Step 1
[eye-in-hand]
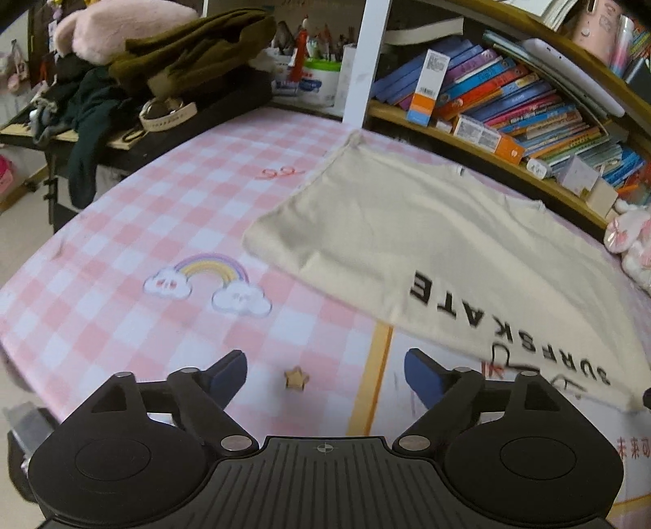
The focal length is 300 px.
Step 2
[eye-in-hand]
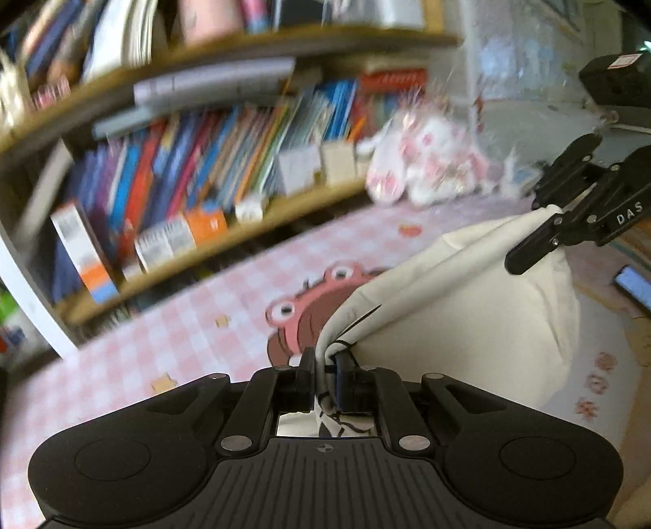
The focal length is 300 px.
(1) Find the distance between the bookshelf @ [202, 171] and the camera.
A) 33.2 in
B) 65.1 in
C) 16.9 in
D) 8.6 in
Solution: C
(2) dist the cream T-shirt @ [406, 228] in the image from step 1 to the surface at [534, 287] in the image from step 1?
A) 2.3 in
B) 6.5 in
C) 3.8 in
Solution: B
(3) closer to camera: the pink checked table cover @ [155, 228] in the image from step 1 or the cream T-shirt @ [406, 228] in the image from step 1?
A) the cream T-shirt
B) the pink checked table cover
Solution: B
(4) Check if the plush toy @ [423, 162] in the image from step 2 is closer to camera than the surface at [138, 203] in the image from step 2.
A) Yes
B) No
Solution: B
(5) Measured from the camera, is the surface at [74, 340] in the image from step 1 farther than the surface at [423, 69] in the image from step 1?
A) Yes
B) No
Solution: B
